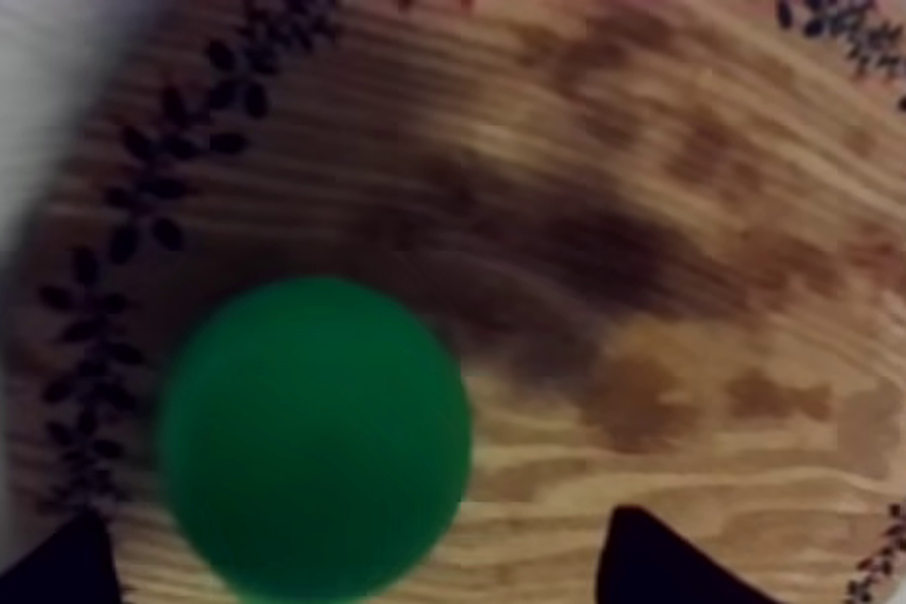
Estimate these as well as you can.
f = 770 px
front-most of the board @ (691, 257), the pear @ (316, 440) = pear
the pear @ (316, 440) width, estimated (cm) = 6.0
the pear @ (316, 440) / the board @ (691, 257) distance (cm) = 11.1
